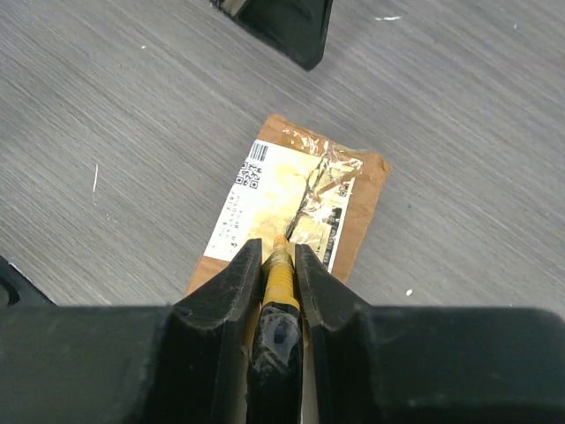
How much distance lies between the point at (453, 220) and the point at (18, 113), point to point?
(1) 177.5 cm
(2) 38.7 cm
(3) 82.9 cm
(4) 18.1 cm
(2) 38.7 cm
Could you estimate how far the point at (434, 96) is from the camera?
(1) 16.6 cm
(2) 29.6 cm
(2) 29.6 cm
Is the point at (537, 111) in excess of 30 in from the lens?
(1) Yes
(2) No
(2) No
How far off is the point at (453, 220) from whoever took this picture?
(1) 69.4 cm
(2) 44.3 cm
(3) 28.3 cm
(3) 28.3 cm
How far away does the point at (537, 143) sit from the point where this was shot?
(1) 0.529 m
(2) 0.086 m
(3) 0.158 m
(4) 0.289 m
(4) 0.289 m
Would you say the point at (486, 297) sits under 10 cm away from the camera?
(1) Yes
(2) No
(2) No
